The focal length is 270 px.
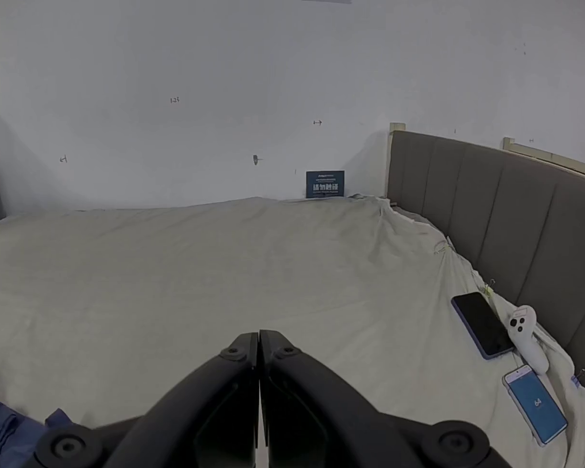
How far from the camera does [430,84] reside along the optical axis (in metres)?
1.073

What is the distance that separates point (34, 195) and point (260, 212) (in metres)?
1.293

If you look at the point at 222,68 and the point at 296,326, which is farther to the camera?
the point at 222,68

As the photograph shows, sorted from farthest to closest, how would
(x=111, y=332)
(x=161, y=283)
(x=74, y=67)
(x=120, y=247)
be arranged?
(x=74, y=67), (x=120, y=247), (x=161, y=283), (x=111, y=332)

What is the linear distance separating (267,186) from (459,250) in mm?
815

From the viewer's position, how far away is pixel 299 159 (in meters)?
1.156

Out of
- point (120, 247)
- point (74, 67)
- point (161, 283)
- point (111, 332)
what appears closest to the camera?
point (111, 332)

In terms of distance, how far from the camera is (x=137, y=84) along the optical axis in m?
0.924

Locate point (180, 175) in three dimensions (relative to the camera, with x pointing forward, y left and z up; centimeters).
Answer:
(111.4, 49.4, 25.7)

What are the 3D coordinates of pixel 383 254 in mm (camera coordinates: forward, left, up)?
(690, -237, -54)

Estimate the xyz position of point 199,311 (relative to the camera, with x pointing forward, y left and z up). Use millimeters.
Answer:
(500, 178, -155)

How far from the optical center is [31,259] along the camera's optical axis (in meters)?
0.591

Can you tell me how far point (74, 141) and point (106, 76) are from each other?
1.179 ft

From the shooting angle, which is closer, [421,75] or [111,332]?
[111,332]

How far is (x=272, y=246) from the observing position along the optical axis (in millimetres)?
752

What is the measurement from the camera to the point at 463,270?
0.568m

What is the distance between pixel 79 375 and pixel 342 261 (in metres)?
0.610

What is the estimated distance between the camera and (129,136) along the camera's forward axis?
3.313ft

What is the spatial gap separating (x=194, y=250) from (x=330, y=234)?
0.397 m

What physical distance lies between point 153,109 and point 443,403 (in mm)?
1310

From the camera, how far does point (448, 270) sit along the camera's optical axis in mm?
590

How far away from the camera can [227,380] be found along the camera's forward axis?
72mm
